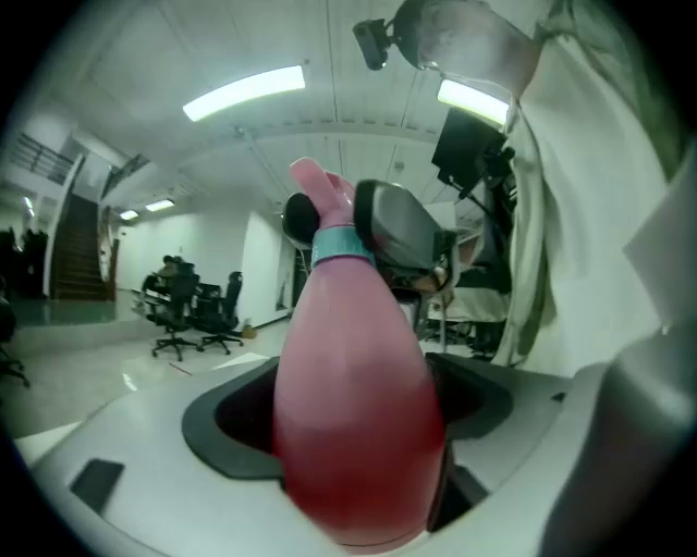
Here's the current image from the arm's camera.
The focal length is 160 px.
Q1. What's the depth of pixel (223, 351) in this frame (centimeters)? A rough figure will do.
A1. 184 centimeters

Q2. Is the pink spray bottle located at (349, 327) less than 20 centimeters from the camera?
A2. Yes

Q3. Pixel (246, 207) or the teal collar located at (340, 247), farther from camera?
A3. Pixel (246, 207)

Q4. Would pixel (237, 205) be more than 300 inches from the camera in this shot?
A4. No

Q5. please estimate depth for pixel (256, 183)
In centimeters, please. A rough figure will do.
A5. 261 centimeters

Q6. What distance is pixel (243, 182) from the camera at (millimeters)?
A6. 2535 millimeters

